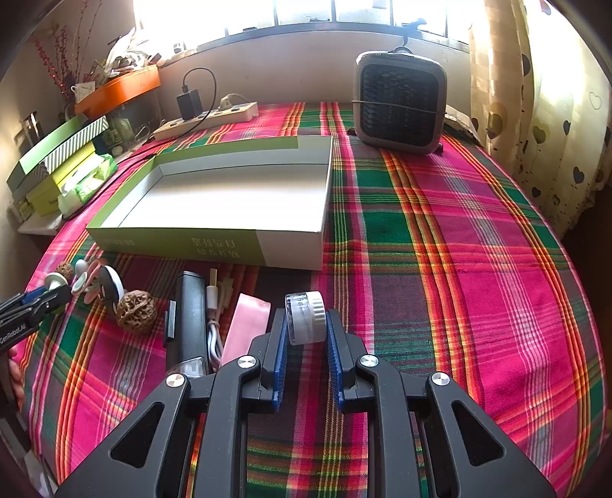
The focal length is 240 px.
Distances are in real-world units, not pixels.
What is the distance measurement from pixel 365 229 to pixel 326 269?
0.050 meters

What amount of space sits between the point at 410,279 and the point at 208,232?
0.445ft

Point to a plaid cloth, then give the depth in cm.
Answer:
(459, 230), 17.3 cm

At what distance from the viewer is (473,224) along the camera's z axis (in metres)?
0.176

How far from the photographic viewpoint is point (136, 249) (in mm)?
173

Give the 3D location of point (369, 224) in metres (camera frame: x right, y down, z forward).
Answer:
(0.052, -0.026, 0.182)

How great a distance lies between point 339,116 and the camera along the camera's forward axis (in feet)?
1.265

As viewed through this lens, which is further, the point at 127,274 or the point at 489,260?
the point at 127,274

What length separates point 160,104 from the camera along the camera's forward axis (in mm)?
503

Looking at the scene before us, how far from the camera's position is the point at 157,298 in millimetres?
151

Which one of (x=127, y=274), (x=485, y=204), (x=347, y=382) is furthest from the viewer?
(x=485, y=204)

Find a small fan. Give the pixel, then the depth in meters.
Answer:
(400, 102), 0.216 meters

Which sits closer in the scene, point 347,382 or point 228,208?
point 347,382

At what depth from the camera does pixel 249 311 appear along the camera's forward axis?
11.7 cm

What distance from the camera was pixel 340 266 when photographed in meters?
0.159

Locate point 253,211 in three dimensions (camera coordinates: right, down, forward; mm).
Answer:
(-45, -41, 203)

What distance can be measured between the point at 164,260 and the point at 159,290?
0.031 meters

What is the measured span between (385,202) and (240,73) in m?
0.553

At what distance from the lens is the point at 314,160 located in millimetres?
242
